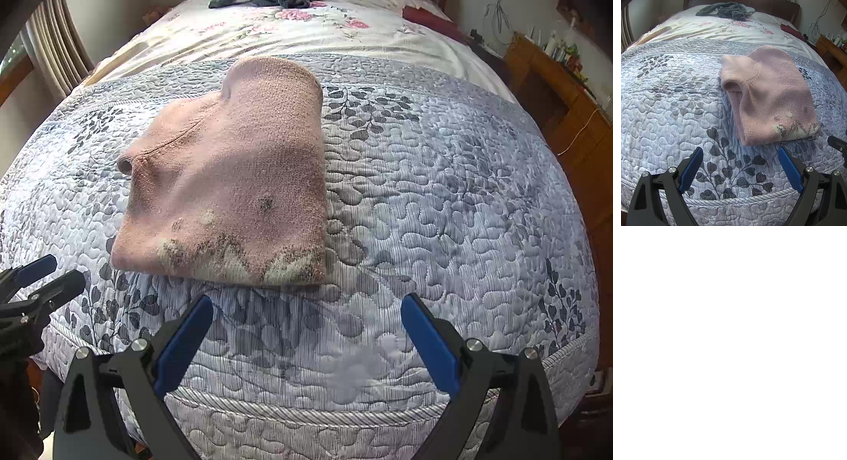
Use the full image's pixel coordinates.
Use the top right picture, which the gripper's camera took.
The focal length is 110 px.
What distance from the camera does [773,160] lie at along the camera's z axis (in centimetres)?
19.1

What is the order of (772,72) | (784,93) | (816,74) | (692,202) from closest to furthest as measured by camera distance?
1. (692,202)
2. (784,93)
3. (772,72)
4. (816,74)

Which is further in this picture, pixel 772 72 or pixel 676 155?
pixel 772 72

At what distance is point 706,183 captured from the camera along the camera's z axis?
0.508 feet

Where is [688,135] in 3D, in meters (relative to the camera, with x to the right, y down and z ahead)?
(-0.093, 0.043, 0.196)

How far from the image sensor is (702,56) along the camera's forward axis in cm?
36.7

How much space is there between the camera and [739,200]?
143 millimetres

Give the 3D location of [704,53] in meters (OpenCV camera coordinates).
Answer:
(-0.127, -0.245, 0.380)

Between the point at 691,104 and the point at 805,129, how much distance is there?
273mm

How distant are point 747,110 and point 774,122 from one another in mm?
58

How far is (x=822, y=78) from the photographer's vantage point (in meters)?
0.407

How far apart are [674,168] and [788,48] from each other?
0.779 metres

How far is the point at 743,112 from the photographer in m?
0.195

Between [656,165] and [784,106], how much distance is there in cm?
29.7

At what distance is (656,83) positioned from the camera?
25.0 centimetres

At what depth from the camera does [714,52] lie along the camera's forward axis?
1.341 ft

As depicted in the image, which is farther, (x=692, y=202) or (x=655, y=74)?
(x=655, y=74)
